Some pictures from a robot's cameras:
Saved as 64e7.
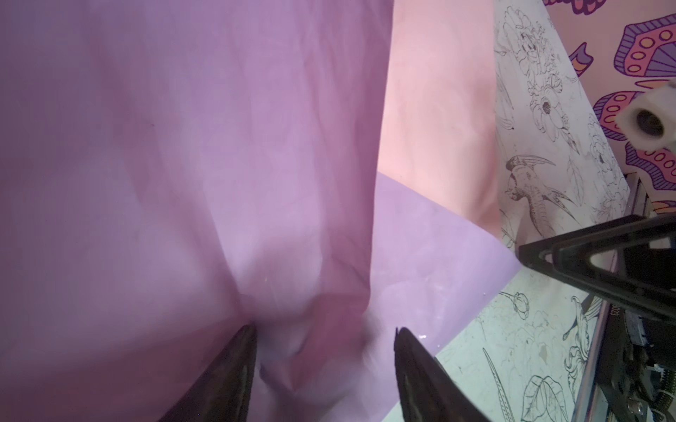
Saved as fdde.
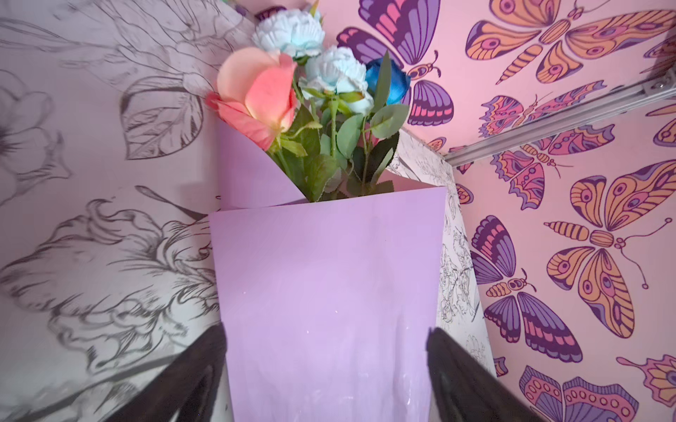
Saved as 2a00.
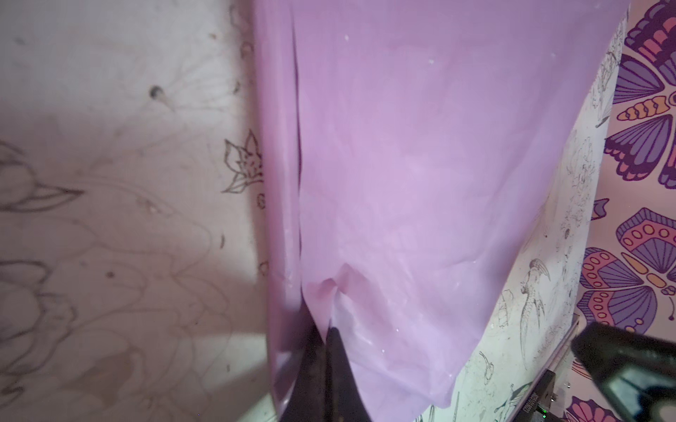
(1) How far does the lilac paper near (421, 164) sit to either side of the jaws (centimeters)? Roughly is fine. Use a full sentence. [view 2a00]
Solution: The left/right displacement of the lilac paper near (421, 164) relative to the tool tip is 4 centimetres to the right.
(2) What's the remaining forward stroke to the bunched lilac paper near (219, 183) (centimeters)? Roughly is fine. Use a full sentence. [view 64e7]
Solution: Measured along the approach axis, the fingertips are short of the bunched lilac paper near (219, 183) by 3 centimetres.
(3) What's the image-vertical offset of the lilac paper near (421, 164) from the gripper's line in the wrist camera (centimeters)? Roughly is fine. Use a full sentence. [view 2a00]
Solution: For the arm to point straight at the lilac paper near (421, 164), its up/down shift in the gripper's own frame is 6 centimetres up.
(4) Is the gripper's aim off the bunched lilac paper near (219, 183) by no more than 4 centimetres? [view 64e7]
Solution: no
